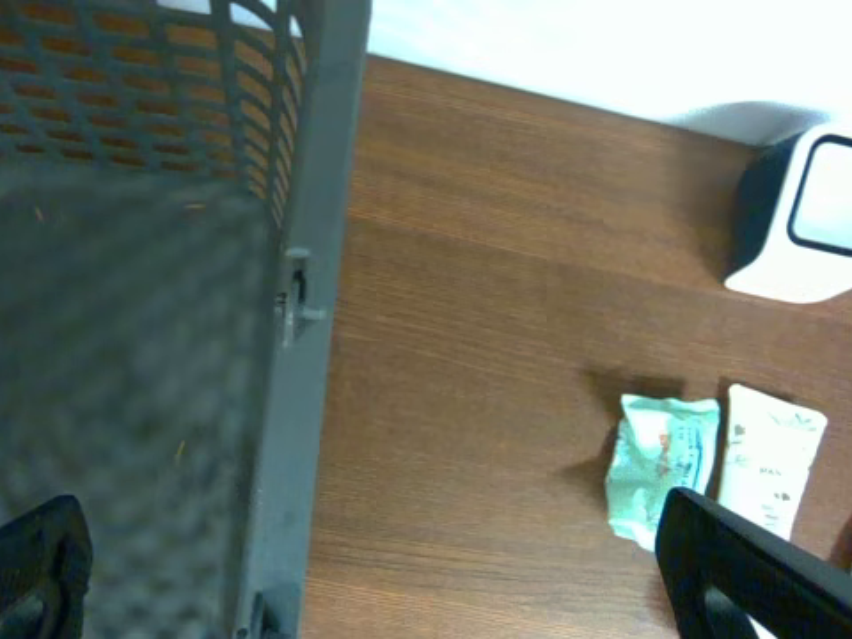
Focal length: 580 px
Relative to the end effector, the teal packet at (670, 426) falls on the right.
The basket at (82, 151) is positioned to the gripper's left.
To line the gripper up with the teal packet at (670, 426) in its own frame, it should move 22.4 cm to the right and 19.4 cm down.
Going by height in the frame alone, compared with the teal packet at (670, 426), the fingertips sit lower.
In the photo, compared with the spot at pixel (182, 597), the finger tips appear higher.
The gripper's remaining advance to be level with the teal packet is 28.9 cm.
